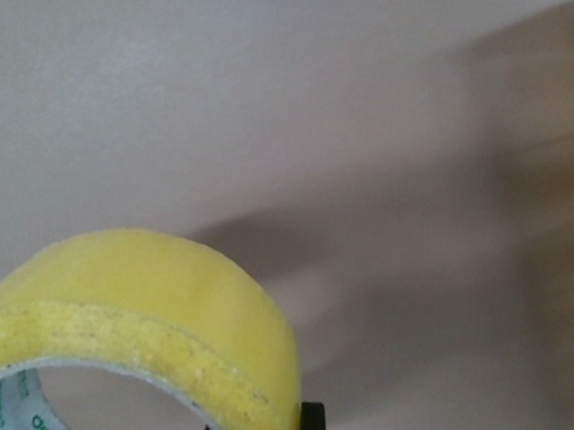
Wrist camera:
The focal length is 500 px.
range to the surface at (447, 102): 24.3 centimetres
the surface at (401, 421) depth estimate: 27.2 centimetres
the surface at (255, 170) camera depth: 25.2 centimetres
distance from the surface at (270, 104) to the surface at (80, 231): 11.6 centimetres
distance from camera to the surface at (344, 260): 25.8 centimetres
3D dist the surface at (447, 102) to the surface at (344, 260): 9.3 centimetres
